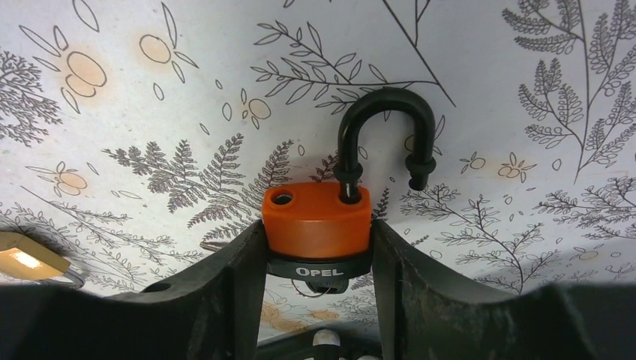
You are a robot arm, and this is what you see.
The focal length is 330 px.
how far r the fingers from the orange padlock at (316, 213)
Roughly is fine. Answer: approx. 0.03 m
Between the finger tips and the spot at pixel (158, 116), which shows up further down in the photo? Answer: the finger tips
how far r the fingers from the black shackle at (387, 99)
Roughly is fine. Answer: approx. 0.07 m
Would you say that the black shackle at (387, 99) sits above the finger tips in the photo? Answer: yes
